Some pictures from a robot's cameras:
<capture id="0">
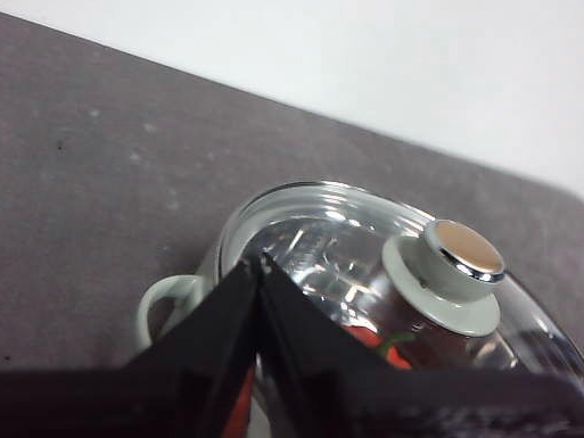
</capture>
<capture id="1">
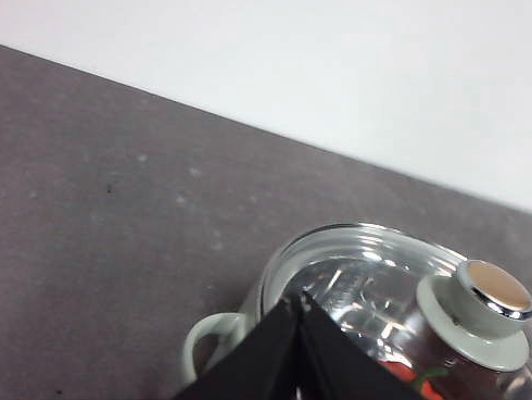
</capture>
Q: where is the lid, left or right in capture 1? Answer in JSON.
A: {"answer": "right"}
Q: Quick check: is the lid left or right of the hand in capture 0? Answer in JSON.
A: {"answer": "right"}
